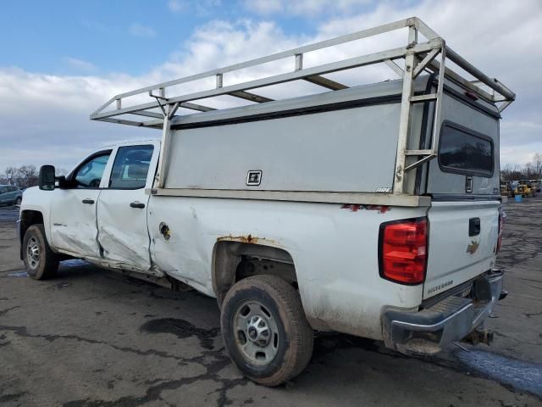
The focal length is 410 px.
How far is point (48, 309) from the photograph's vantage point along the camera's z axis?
16.4ft

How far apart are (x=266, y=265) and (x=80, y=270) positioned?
483 cm

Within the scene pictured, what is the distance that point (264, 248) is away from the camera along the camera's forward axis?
336 cm

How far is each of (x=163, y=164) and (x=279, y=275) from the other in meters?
1.74

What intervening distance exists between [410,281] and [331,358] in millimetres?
1584

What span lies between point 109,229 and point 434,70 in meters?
3.79

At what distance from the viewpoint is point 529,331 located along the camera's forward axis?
4.53 metres

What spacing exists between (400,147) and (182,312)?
11.2 feet

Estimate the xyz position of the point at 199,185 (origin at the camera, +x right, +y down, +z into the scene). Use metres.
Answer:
(-0.69, -0.18, 3.97)

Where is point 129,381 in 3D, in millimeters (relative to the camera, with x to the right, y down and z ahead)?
(-1124, 1413, 3266)

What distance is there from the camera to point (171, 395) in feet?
10.1

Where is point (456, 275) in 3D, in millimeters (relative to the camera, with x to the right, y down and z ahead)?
(1390, 535, 3082)

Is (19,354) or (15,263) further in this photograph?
(15,263)

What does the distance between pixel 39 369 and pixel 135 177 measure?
214 centimetres

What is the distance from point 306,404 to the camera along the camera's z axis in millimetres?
2994

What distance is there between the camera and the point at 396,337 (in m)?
2.55

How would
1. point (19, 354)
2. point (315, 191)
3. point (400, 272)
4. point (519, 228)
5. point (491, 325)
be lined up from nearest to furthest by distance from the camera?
point (400, 272) < point (315, 191) < point (19, 354) < point (491, 325) < point (519, 228)

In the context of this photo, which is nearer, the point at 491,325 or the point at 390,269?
the point at 390,269

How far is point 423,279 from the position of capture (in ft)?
8.46

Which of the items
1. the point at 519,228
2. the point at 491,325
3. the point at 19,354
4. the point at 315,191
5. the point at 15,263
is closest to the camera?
the point at 315,191

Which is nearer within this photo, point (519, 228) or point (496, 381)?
point (496, 381)

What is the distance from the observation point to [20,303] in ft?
17.0

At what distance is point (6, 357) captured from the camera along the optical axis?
12.0ft
